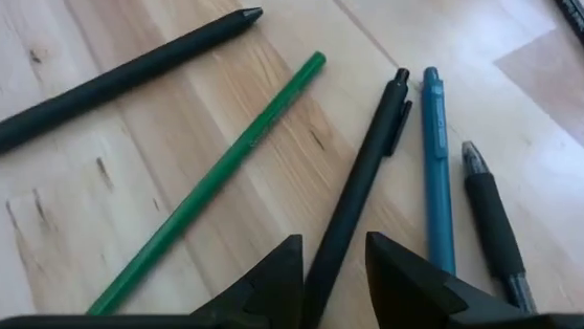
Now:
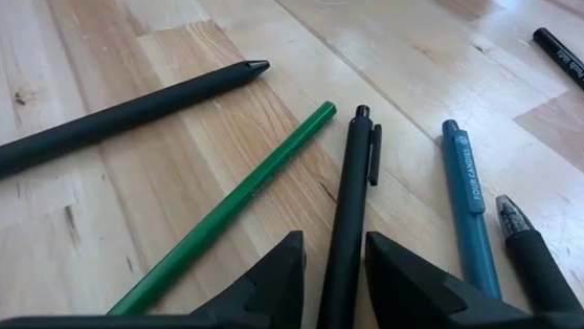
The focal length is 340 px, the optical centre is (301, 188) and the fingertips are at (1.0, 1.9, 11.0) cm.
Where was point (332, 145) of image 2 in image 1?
[322, 93]
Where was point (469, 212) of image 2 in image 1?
[435, 157]
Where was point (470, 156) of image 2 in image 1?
[442, 106]
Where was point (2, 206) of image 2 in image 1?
[46, 159]
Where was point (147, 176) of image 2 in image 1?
[160, 129]
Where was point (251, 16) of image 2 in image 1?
out of view
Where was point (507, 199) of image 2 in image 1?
[471, 145]
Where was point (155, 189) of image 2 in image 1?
[169, 140]
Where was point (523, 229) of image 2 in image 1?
[480, 172]
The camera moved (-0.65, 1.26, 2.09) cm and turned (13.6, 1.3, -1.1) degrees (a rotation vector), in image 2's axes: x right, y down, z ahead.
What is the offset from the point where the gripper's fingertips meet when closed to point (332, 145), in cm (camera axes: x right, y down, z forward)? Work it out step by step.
Match in image 1: (322, 93)
Lens distortion: small
Without the rotation = (322, 93) rotated by (-13.6, -1.3, 1.1) degrees = (315, 176)
Shift in y = 176 - 145 = 31 px
Pixels from centre = 176 - 188 = -12 px
Depth = (focal length · move down - pixels from centre · move ahead) / shift = (340 · 1.26 - (-12) · 2.09) / 31 = (428.4 - (-25.08)) / 31 = 453.48 / 31 = 14.6 cm
Right of the camera = (x - centre x) · depth / focal length = (332 - 301) · 14.6 / 340 = 1.3 cm
Down from the camera = (y - centre y) · depth / focal length = (145 - 188) · 14.6 / 340 = -1.8 cm
From the fingertips = (right, down, depth) - fingertips = (1.3, -1.8, 14.6) - (1.0, 1.9, 11.0) = (0.3, -3.7, 3.6) cm
Between the fingers? no
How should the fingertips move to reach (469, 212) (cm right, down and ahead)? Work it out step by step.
Match in image 1: (435, 157)
Lens distortion: small
Without the rotation = (435, 157) rotated by (-13.6, -1.3, 1.1) degrees = (427, 241)
Shift in x = 427 - 469 = -42 px
Pixels from centre = 427 - 301 = 126 px
Depth = (focal length · move right - pixels from centre · move ahead) / shift = (340 · (-0.65) - 126 · 2.09) / (-42) = (-221 - 263.34) / (-42) = -484.34 / (-42) = 11.5 cm
Right of the camera = (x - centre x) · depth / focal length = (469 - 301) · 11.5 / 340 = 5.7 cm
Down from the camera = (y - centre y) · depth / focal length = (212 - 188) · 11.5 / 340 = 0.8 cm
From the fingertips = (right, down, depth) - fingertips = (5.7, 0.8, 11.5) - (1.0, 1.9, 11.0) = (4.7, -1.1, 0.5) cm
Between the fingers? maybe
